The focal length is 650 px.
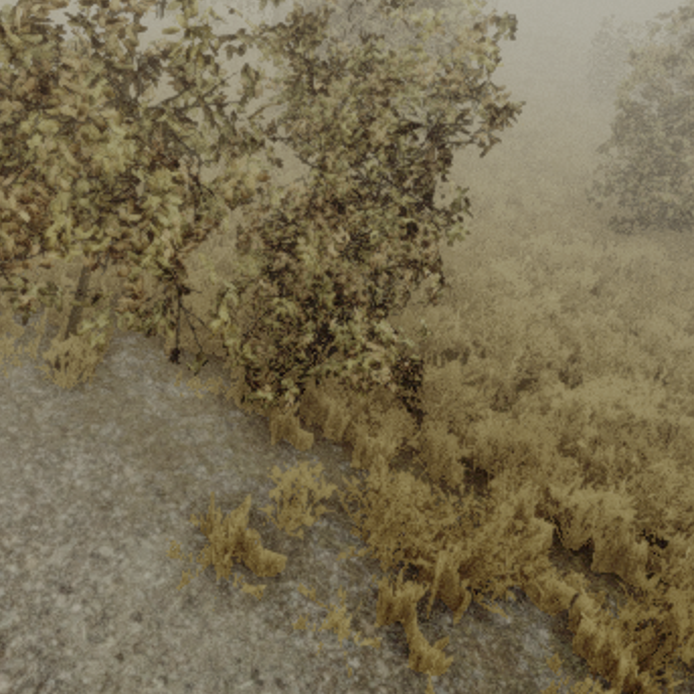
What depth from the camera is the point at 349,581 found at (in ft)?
16.2

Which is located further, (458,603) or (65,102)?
(458,603)

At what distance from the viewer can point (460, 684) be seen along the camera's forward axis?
4603 mm

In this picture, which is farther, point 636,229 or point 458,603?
point 636,229

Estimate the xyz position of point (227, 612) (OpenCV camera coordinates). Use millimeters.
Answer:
(-805, 1658, 4455)

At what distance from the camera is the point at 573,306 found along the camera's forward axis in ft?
31.9

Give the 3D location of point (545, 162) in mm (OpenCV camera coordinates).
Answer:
(4411, -4274, 15266)

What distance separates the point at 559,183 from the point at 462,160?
2.11 m

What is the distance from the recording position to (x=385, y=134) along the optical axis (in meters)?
4.65

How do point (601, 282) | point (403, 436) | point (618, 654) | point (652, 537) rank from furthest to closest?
1. point (601, 282)
2. point (652, 537)
3. point (403, 436)
4. point (618, 654)

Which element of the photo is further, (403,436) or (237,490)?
(403,436)

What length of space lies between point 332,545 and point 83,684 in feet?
6.36

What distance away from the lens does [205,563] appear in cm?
457

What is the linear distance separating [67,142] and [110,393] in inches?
102

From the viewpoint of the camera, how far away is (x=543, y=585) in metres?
5.22

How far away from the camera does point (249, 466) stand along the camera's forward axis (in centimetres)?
550

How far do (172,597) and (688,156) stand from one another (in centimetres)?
1029

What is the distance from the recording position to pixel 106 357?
6.07 metres

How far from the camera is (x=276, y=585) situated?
15.5 ft

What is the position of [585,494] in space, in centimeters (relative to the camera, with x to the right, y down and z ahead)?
(179, 107, 579)

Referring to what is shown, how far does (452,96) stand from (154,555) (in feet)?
13.6

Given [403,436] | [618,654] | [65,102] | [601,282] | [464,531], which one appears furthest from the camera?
[601,282]

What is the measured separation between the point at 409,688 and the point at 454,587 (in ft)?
2.39
